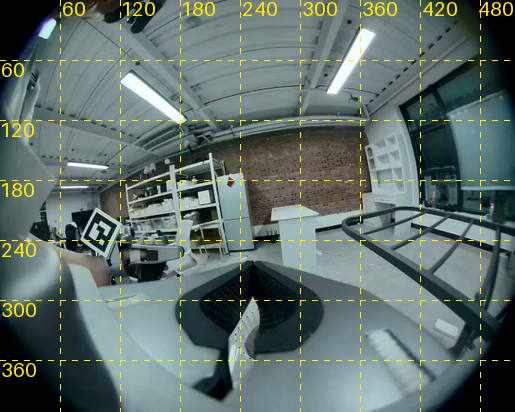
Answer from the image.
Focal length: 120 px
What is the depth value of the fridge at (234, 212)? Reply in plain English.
I'd estimate 2.22 meters.

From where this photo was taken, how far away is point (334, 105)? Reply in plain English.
Maybe 2.06 meters.

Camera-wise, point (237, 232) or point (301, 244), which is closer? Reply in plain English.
Closer: point (301, 244)

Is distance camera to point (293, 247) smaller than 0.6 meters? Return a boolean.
false

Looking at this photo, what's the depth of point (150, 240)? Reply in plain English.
Looks like 2.35 meters.

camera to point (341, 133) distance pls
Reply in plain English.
The depth is 2.41 meters.

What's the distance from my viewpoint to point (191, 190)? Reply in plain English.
Roughly 2.62 meters.

